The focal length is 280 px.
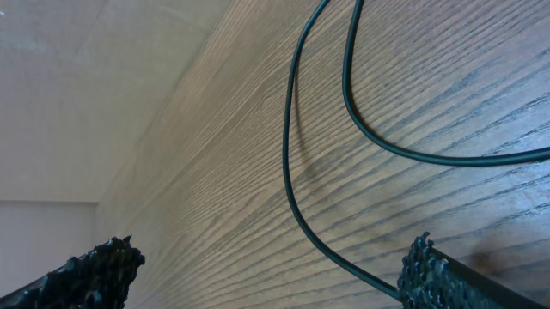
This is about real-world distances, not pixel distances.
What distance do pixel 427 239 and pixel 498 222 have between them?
0.033 meters

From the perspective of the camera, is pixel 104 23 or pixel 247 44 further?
pixel 104 23

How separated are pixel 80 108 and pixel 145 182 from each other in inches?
6.90

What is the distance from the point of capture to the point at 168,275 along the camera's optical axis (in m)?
0.412

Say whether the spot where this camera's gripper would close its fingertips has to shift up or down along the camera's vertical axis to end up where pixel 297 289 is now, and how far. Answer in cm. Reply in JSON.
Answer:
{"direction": "down", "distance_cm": 7.0}

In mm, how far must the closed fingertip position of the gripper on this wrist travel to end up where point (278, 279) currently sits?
153

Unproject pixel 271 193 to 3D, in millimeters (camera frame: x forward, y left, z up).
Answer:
(249, 0, -36)

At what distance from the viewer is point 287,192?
225 mm

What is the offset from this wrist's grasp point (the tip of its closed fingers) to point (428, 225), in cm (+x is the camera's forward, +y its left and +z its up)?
(5.3, -8.3, -0.4)

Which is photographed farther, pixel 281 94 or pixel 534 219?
pixel 281 94

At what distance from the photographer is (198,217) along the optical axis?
35.4cm

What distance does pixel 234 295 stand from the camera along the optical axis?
0.905 feet

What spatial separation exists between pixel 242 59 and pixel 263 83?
0.057m

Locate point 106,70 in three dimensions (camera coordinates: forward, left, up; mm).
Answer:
(429, 256, 128)

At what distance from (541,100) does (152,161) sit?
539 mm

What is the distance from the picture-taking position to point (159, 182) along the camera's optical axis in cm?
48.7

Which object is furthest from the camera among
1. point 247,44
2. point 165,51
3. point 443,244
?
point 165,51

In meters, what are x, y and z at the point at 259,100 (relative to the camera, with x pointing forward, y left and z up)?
(0.282, 0.013, 0.053)

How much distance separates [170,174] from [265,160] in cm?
24.6

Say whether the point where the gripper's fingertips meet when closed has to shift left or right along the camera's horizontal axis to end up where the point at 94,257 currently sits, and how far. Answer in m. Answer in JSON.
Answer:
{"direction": "left", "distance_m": 0.048}

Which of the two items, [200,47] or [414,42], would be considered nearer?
[414,42]

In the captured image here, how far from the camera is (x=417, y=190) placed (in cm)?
15.4

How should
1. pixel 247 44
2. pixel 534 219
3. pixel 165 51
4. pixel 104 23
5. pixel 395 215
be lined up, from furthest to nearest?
pixel 165 51, pixel 104 23, pixel 247 44, pixel 395 215, pixel 534 219

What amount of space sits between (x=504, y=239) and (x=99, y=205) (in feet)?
3.535

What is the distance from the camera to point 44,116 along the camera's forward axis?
1.627 ft

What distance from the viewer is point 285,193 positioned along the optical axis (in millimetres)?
235

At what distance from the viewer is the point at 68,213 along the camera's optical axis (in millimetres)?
938
